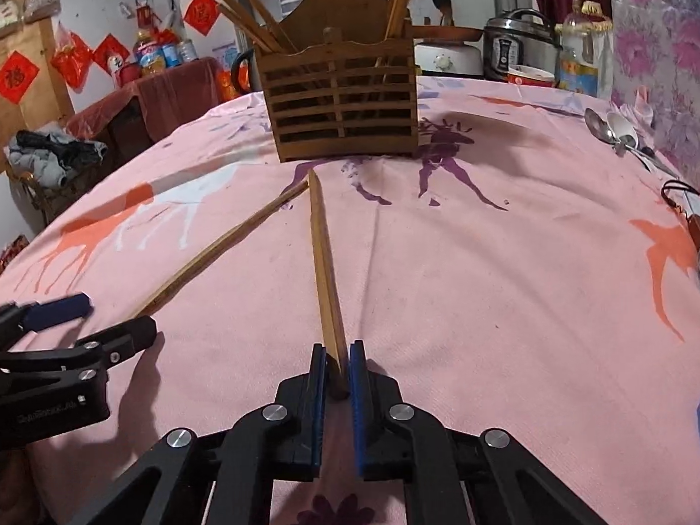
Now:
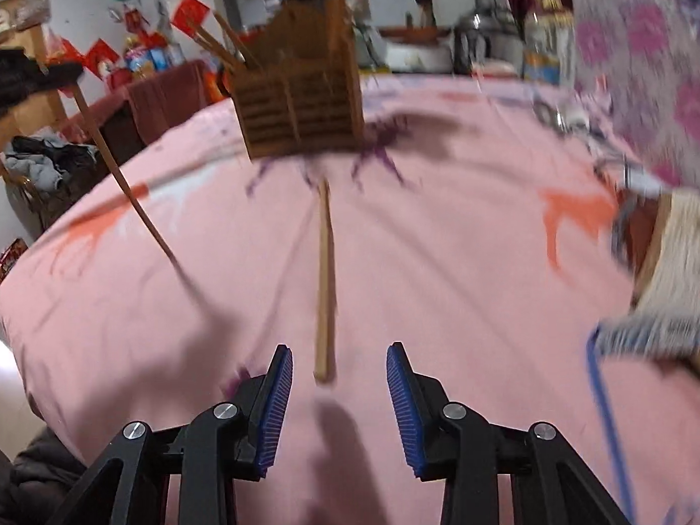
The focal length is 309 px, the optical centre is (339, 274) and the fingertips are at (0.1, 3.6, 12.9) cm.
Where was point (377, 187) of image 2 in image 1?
[454, 202]
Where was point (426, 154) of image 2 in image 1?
[498, 166]
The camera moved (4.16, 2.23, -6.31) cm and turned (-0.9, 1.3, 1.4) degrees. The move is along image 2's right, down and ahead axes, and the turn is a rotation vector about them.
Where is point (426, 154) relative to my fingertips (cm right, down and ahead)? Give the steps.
Same point in image 1: (498, 166)
Lens distortion: too large to triangulate
Estimated depth ≈ 30.5 cm
Right of the camera ≈ 9.4 cm
Down from the camera ≈ -12.8 cm
From the fingertips = (right, down, depth) − fingertips = (9.4, -12.8, 30.5) − (0.1, 3.6, 12.9) = (9.3, -16.4, 17.6) cm
Between the fingers? no
